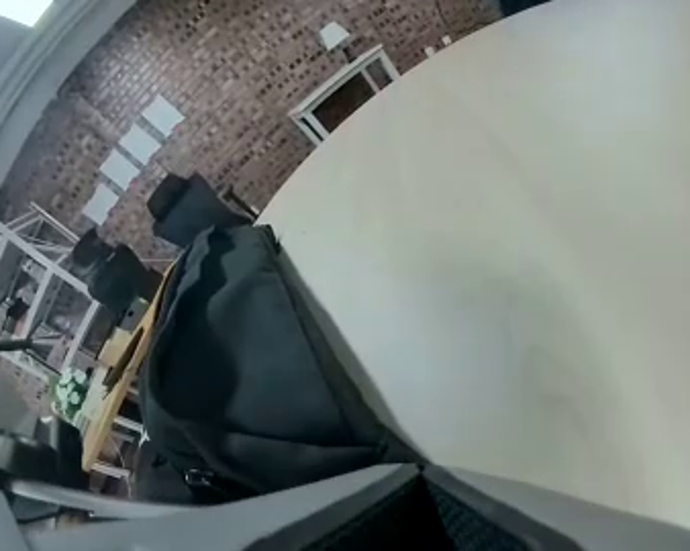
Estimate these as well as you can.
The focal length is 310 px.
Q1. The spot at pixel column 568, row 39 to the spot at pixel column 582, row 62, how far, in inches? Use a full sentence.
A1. The real-world distance between the spot at pixel column 568, row 39 and the spot at pixel column 582, row 62 is approximately 3.9 in.

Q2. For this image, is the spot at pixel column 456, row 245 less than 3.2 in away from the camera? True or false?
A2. False.

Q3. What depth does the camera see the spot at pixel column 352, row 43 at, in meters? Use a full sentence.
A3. The spot at pixel column 352, row 43 sits 2.471 m from the camera.

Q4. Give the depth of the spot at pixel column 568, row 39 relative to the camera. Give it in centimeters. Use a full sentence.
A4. The depth of the spot at pixel column 568, row 39 is 27.8 cm.

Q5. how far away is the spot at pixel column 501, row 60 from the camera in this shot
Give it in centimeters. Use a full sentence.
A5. The spot at pixel column 501, row 60 lies at roughly 35.5 cm from the camera.

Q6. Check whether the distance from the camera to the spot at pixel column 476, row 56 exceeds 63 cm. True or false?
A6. False.

